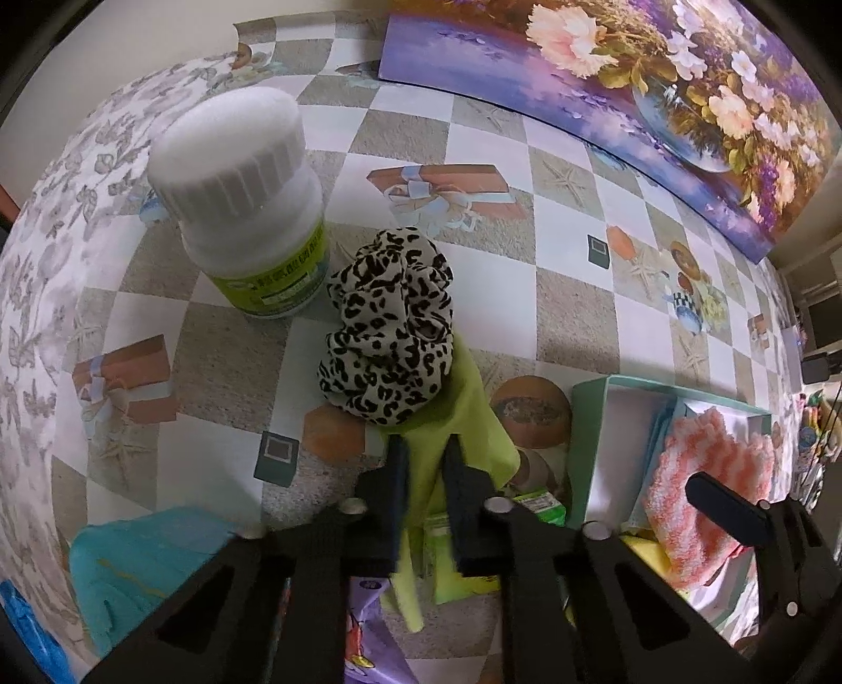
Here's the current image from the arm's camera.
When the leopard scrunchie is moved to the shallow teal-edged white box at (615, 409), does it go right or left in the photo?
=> Right
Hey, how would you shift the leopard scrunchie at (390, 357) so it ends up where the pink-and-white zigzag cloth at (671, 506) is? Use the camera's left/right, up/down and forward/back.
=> Right: 14.6 centimeters, then down: 7.9 centimeters, then back: 0.7 centimeters
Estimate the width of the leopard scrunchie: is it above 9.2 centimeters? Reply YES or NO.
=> NO
